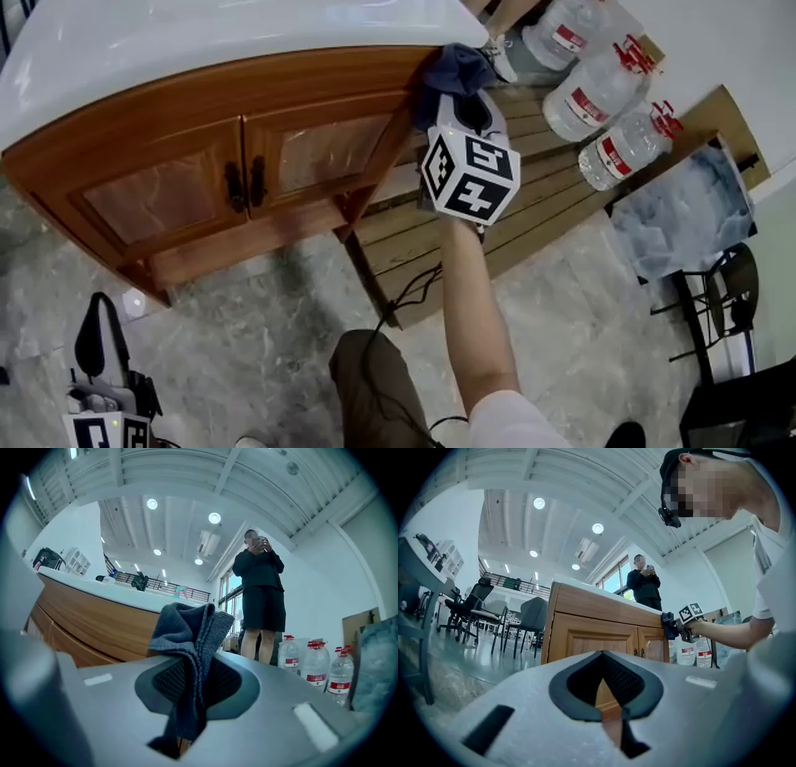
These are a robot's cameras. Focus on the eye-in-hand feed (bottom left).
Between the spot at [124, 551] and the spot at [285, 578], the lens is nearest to the spot at [285, 578].
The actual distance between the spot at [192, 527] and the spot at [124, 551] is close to 5.93 metres.
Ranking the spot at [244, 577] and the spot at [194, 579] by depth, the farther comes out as the spot at [194, 579].
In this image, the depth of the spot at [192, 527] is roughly 4.38 metres.
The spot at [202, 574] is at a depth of 7.27 metres.
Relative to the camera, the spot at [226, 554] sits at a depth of 4.71 metres.
